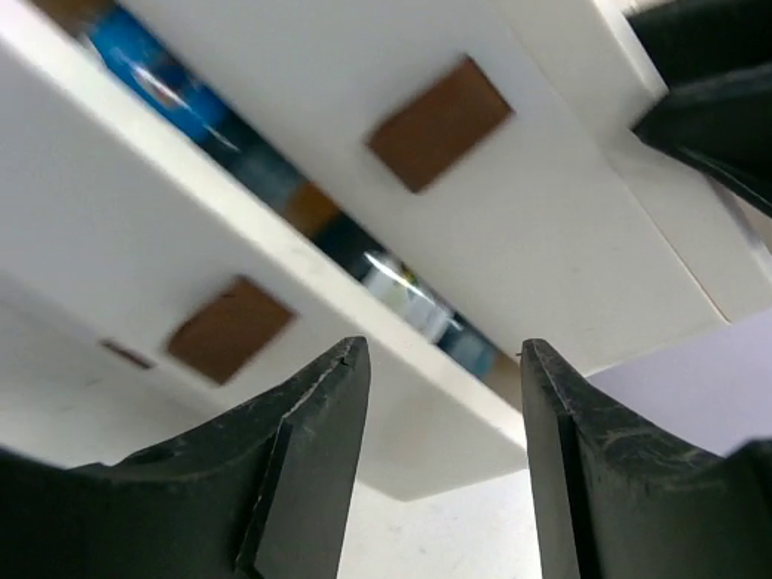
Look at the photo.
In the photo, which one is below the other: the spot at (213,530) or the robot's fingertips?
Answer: the spot at (213,530)
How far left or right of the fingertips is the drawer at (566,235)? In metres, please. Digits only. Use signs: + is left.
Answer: -0.038
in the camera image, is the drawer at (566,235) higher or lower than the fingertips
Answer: higher
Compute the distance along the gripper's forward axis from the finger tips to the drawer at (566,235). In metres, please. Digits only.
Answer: 0.048
